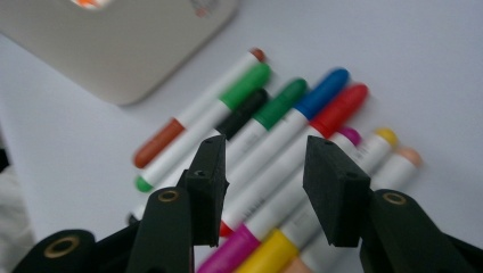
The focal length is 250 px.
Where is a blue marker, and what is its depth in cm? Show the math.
Position in the image: (308, 102)
Edges: (230, 183), (346, 71)
Span in the image = sqrt((346 - 230)**2 + (183 - 71)**2) = 161 px
Real span ~ 10.9 cm
Distance from the camera = focal length * real span / span in the image = 250 * 10.9 / 161 = 16.9 cm
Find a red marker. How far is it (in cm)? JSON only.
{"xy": [318, 129], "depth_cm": 15.7}
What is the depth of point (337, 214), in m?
0.073
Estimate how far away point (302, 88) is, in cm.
17.4
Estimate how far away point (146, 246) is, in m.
0.052
